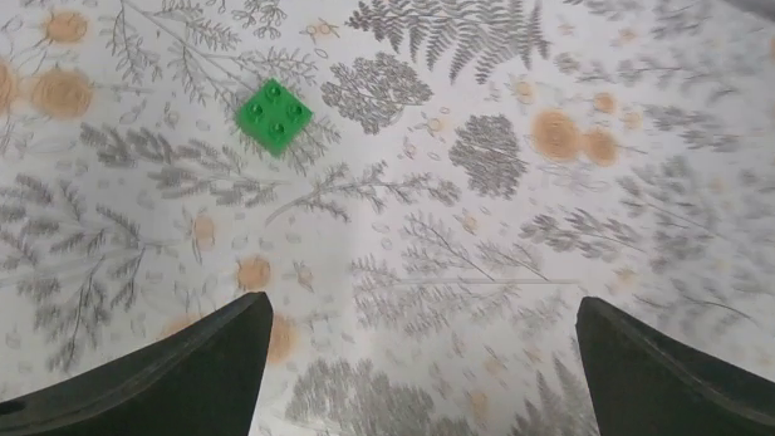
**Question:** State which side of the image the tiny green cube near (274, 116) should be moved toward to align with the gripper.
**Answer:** Right.

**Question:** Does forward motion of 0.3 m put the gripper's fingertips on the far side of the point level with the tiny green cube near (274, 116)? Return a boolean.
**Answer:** True

